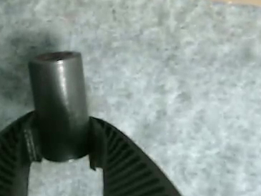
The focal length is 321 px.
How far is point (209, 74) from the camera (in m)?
0.130
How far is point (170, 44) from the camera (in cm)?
13.0
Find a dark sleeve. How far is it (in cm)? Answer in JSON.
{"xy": [57, 98], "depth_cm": 10.5}
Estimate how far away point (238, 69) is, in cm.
13.0
